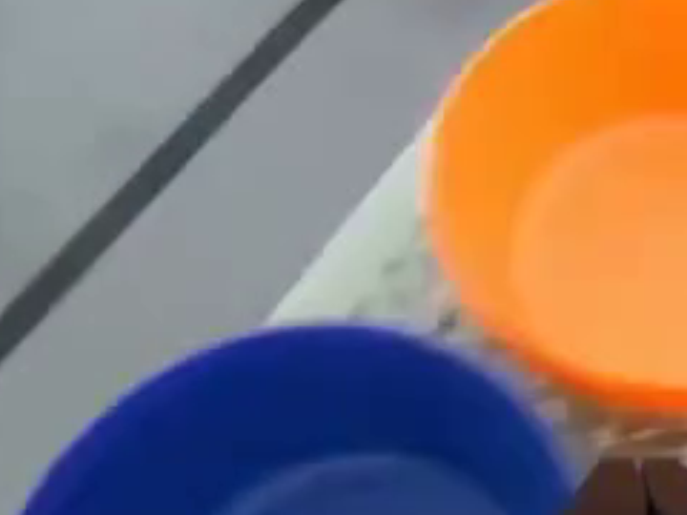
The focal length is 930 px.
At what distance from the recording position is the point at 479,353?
0.255 m

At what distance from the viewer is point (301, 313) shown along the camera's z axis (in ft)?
0.911

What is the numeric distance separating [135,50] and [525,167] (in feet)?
6.011

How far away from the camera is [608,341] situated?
0.751 ft

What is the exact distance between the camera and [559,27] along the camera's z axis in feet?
0.793

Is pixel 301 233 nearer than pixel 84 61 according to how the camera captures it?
Yes

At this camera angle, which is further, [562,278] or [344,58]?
[344,58]

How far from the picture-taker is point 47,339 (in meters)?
1.628

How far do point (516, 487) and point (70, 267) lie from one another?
1587 millimetres

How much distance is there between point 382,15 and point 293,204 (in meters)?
0.464

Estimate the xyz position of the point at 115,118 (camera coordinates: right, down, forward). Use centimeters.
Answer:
(-40.4, -25.2, 189.6)

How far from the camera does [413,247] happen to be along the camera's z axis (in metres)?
0.283

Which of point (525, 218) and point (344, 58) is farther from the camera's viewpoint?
point (344, 58)

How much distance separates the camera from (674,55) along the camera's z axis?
24.8cm

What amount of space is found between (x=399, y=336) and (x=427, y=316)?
74 millimetres

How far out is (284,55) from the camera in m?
1.872

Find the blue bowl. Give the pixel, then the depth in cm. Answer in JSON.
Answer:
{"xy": [273, 510], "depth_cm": 22.3}

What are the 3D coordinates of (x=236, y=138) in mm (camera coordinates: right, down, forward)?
(-178, -208, 1773)
